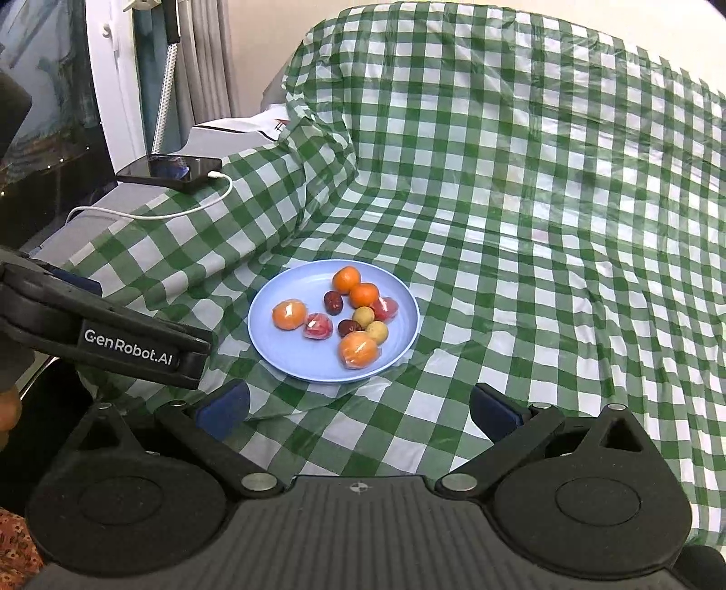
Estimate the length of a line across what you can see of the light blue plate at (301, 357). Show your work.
Actual span: about 19.8 cm
Edges: (247, 321), (419, 321)
Span in the image = 419 - 247 = 172 px
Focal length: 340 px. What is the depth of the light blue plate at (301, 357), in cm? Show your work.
Distance from the camera = focal length * actual span / span in the image = 340 * 19.8 / 172 = 39.1 cm
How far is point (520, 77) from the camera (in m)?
0.487
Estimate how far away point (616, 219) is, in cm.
50.6
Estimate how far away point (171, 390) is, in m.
0.286
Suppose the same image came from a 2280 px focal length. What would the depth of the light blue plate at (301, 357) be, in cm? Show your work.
Distance from the camera = focal length * actual span / span in the image = 2280 * 19.8 / 172 = 262.5 cm
